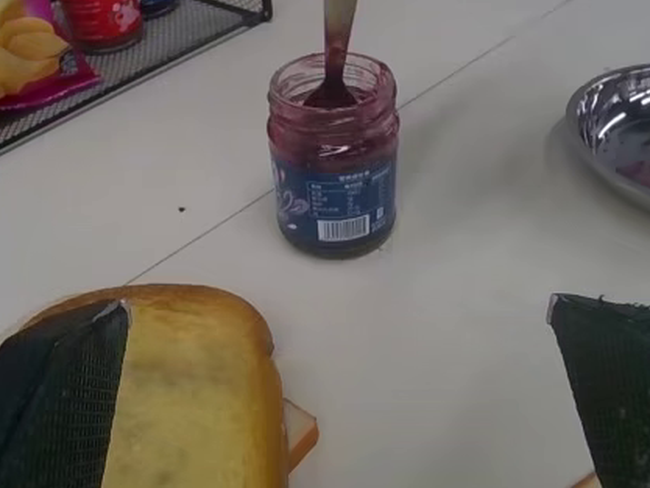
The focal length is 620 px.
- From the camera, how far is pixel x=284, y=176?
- Approximately 265 mm.
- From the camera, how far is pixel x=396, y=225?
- Approximately 304 mm.
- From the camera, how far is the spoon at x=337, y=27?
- Approximately 252 mm.
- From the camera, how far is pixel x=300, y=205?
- Approximately 270 mm.
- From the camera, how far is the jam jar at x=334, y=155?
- Approximately 248 mm.
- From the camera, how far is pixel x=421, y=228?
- Approximately 302 mm.
